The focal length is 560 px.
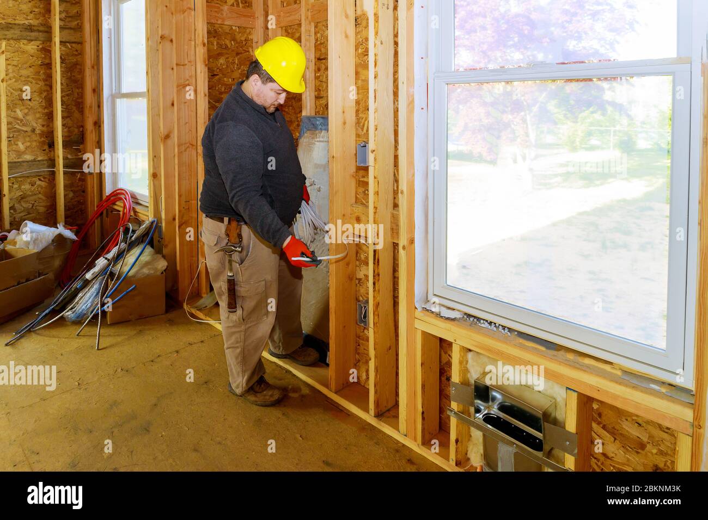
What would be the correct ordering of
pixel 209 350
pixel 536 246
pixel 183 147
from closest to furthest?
pixel 536 246
pixel 209 350
pixel 183 147

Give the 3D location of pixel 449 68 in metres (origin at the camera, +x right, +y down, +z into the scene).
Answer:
(0.34, -0.69, 2.02)

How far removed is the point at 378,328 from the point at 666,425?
1.28m

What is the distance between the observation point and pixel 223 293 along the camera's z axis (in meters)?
2.64

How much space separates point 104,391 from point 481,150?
2214 mm

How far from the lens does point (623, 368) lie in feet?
5.32

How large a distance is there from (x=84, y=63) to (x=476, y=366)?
4.86 m

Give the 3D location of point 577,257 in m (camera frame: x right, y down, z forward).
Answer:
(0.68, -0.01, 1.69)

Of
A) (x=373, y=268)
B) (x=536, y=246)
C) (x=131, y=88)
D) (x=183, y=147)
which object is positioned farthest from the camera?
(x=131, y=88)

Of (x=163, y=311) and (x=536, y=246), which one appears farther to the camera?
(x=163, y=311)

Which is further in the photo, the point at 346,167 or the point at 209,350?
the point at 209,350

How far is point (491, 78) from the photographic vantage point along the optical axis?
1828mm

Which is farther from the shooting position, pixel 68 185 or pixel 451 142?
pixel 68 185

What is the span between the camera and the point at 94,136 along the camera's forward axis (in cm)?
531

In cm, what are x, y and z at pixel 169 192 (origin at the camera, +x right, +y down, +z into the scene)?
(-137, -50, 413)

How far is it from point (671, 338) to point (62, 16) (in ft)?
18.6

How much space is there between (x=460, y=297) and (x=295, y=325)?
1.32 meters

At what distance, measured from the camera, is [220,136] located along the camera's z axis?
235 cm

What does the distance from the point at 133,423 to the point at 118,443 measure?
0.54 ft

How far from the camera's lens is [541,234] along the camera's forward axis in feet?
5.87

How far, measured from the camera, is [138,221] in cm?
468

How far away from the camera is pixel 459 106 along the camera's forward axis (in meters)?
2.01

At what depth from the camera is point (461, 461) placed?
2.18 metres
